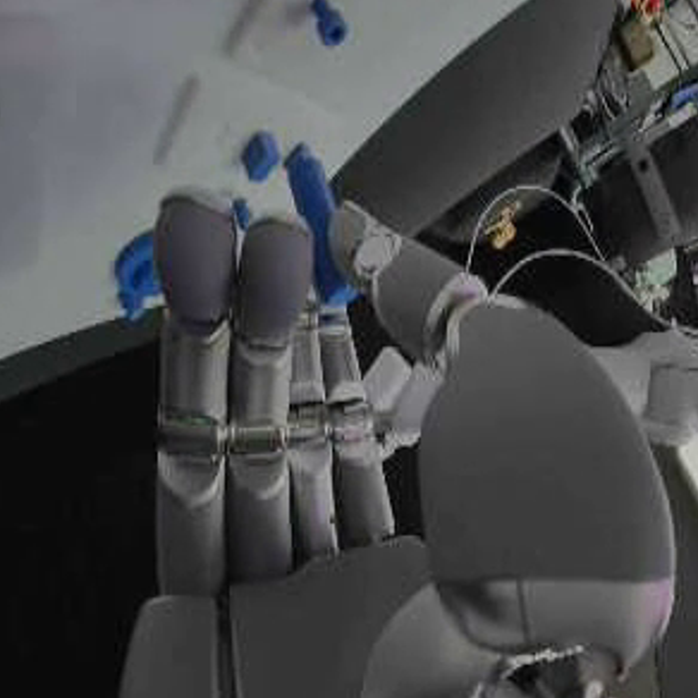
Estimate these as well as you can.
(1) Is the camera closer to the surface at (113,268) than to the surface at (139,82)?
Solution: nope
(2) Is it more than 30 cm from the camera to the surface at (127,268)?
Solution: nope
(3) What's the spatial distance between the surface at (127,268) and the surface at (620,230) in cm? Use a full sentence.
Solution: The direct distance between the surface at (127,268) and the surface at (620,230) works out to 134.7 cm.
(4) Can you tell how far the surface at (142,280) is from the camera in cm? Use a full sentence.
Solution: The surface at (142,280) lies at roughly 21.8 cm from the camera.
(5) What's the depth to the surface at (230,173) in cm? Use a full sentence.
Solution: The surface at (230,173) has a depth from the camera of 20.3 cm.
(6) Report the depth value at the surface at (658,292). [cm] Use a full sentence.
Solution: As far as I can tell, the surface at (658,292) is 145.6 cm from the camera.
